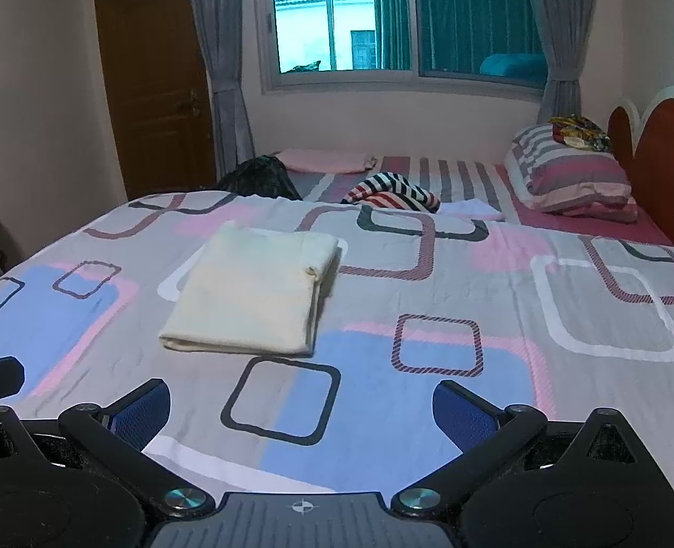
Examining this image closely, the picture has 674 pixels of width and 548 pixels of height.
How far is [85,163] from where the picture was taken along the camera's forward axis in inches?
93.27

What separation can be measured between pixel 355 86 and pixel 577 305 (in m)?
1.966

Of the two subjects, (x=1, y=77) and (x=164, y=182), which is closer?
(x=1, y=77)

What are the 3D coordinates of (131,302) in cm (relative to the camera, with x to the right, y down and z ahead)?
(-29.3, 4.0, 51.8)

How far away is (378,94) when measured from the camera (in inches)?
82.56

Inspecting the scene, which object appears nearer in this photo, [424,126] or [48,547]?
[48,547]

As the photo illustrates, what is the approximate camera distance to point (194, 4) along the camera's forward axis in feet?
5.950

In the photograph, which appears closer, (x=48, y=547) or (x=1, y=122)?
(x=48, y=547)

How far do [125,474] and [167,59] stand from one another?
2.716 meters

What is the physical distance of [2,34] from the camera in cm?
138.9

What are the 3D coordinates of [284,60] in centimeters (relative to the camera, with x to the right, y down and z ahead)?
(-30.2, -131.8, 220.1)

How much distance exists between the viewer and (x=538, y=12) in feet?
5.322

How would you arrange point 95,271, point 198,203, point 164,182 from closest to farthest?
point 95,271, point 198,203, point 164,182

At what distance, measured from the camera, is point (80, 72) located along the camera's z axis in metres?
2.115

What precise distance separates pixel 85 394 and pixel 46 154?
2466mm

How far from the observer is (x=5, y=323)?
0.454m

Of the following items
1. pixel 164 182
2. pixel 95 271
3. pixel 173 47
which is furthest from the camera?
pixel 164 182

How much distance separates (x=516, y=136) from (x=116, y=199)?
2803 millimetres

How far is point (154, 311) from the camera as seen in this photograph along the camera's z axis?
503 mm

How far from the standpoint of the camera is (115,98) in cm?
232.8

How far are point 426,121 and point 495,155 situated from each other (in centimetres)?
43.9

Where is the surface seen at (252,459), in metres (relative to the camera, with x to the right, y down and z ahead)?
(-0.071, 0.161, 0.315)

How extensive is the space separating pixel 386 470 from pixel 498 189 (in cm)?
167.2
